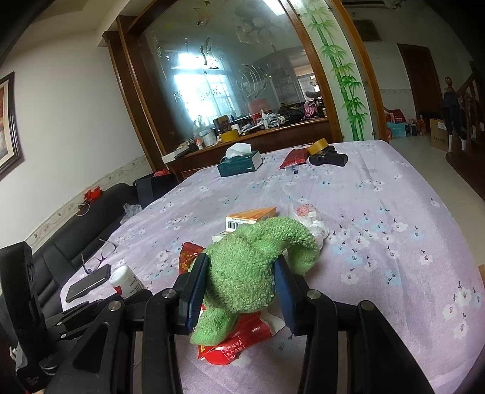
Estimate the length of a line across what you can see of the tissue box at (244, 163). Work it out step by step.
Real size ≈ 16.2 cm
Endpoints: (219, 171), (261, 158)
Apparent size = √((261 − 219)² + (171 − 158)²) = 44 px
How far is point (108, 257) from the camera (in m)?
0.435
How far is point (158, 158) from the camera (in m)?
1.530
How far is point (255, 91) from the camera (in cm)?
96.0
